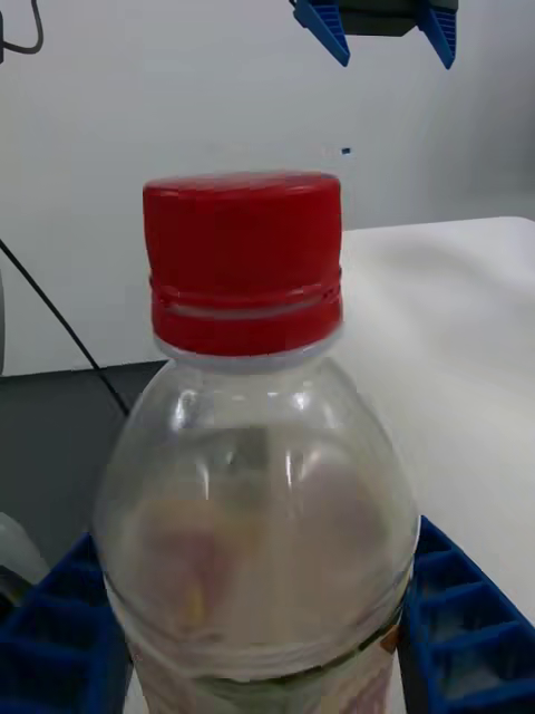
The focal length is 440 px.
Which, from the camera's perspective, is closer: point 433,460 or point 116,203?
point 433,460

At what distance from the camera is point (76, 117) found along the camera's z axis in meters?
1.547

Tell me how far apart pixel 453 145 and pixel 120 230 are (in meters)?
1.331

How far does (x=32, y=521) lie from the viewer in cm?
129.5

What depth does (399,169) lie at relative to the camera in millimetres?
1689

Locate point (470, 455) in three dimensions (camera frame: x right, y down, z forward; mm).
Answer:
(148, 68, 310)

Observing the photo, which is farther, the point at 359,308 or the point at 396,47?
the point at 396,47

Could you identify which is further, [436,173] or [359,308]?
[436,173]

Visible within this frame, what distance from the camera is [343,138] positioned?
1.633m

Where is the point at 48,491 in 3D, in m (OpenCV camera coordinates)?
(-0.686, 0.418, 1.392)

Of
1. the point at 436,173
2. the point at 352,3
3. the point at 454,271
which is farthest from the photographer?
the point at 436,173

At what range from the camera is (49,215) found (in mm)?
1705

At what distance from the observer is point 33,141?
5.159 ft

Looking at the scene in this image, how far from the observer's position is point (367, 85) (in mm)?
1551

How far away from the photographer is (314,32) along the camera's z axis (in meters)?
0.433

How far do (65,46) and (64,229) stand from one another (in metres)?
0.614

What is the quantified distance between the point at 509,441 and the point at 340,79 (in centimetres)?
161.7

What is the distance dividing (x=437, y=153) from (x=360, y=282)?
1330 mm

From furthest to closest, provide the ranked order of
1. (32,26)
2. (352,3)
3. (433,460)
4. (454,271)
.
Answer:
(32,26) → (454,271) → (352,3) → (433,460)

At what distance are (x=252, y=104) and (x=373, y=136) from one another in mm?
466

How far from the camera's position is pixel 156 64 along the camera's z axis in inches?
58.52

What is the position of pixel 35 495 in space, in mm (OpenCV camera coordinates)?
(-725, 430, 1383)

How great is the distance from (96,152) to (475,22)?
139.1 cm
